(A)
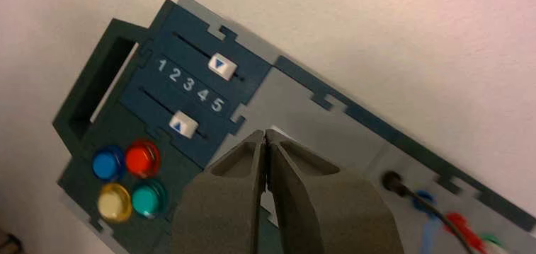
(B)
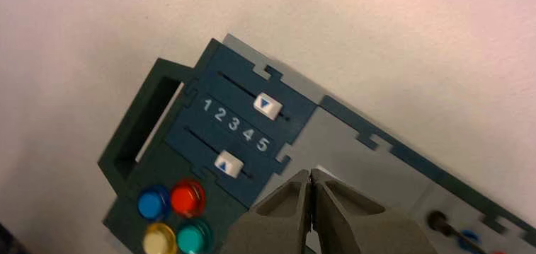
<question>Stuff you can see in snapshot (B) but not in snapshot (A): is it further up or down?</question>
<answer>up</answer>
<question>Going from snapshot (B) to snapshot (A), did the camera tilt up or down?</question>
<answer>down</answer>
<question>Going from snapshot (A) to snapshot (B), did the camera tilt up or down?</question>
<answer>up</answer>
